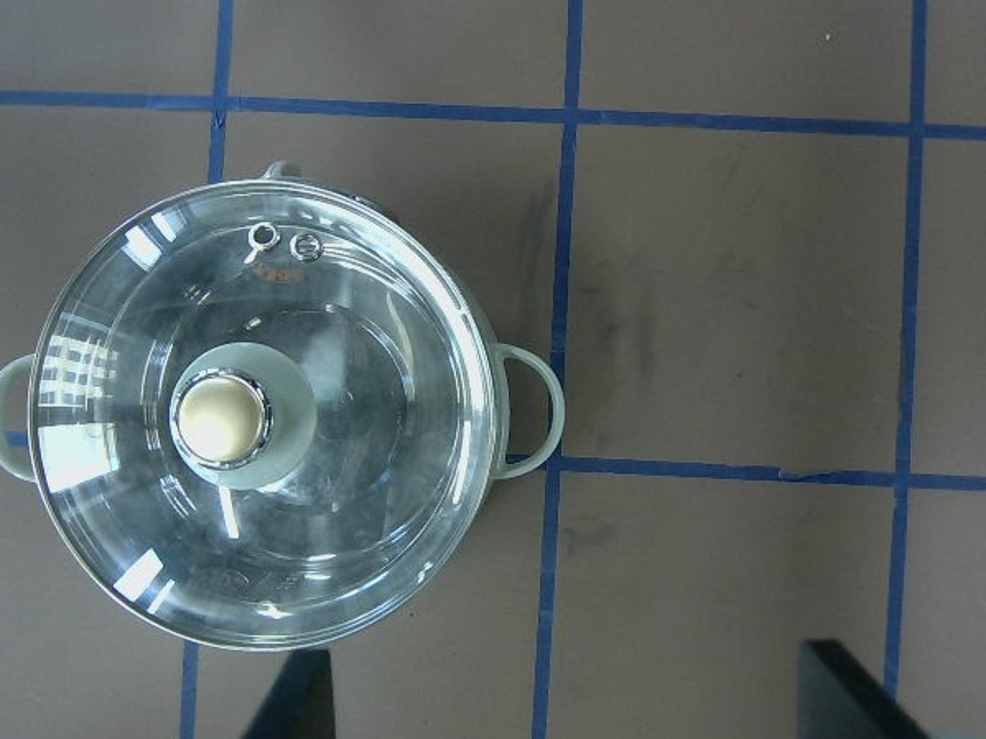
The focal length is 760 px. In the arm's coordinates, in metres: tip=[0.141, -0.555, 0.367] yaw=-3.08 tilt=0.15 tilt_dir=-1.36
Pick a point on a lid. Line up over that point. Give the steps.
Lid: pixel (262, 399)
Going straight down, the gripper lands at: (534, 490)
Offset right in the image ~ -0.122 m
Offset up in the image ~ 0.060 m
Image right, in the arm's axes = (cos(yaw), sin(yaw)) = (cos(-3.08), sin(-3.08)) = (-0.998, -0.062)
Image up, in the arm's axes = (-sin(yaw), cos(yaw)) = (0.062, -0.998)
Move = offset right * image right + offset up * image up = -0.122 * (-0.998, -0.062) + 0.060 * (0.062, -0.998) = (0.125, -0.052) m
Target = tip + move = (0.141, -0.555) + (0.125, -0.052) = (0.266, -0.607) m
Length of the move = sqrt(0.125**2 + (-0.052)**2) = 0.135 m
Lined up to begin with (within 0.02 m)? 0.135 >= 0.02, so no
